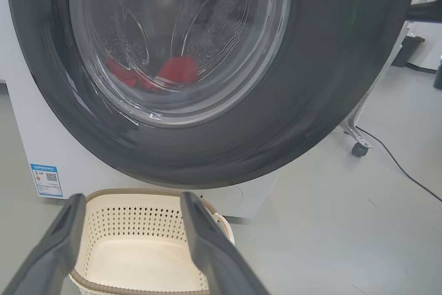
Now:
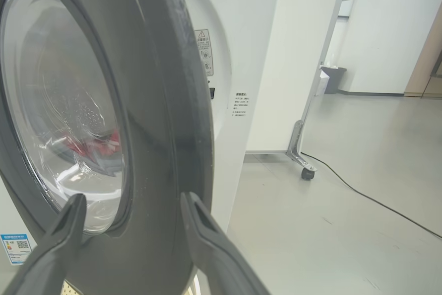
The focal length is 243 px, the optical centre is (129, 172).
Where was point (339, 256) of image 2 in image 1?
[378, 240]
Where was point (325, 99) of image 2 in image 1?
[390, 72]
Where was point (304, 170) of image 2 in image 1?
[357, 145]
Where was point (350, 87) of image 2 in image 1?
[423, 62]
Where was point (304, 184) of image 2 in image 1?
[353, 161]
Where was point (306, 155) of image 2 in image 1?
[361, 129]
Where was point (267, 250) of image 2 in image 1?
[301, 221]
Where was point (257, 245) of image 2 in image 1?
[291, 215]
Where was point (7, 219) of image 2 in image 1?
[38, 149]
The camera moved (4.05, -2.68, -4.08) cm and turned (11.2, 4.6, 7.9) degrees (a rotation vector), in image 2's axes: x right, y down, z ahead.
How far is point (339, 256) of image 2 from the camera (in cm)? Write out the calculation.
Same point in image 1: (378, 240)
Lens distortion: too large to triangulate
Depth: about 67.1 cm
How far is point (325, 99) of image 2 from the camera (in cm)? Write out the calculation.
Same point in image 1: (390, 72)
Lens distortion: too large to triangulate
Depth: about 239.3 cm
